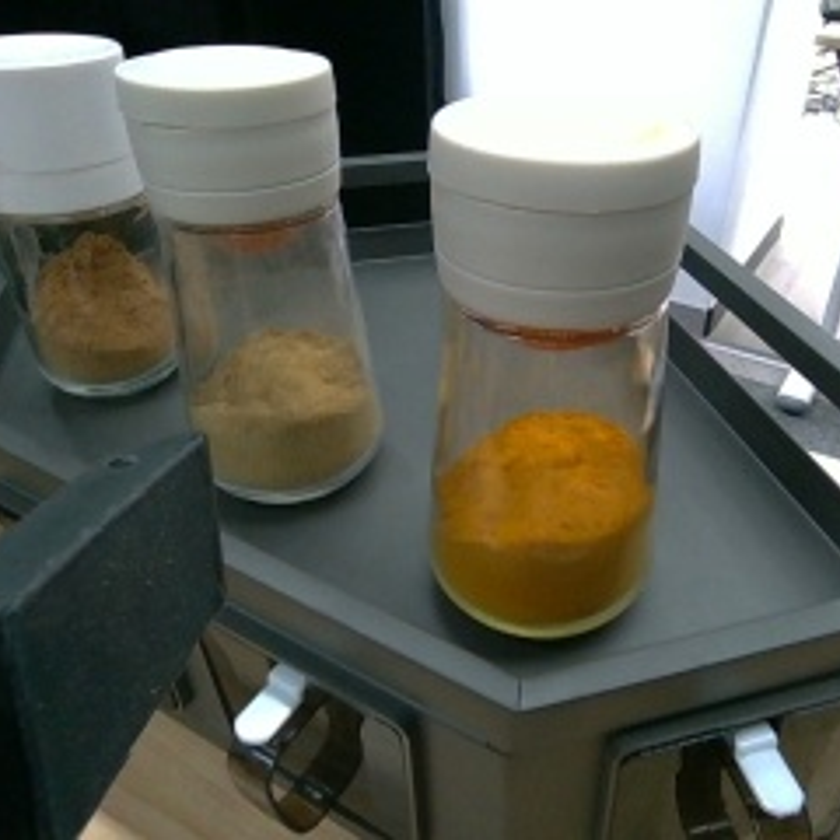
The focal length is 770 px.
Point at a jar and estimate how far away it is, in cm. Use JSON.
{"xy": [565, 176], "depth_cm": 13.3}
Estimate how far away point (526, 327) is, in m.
0.154
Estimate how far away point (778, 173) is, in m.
2.288
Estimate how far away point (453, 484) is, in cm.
18.7
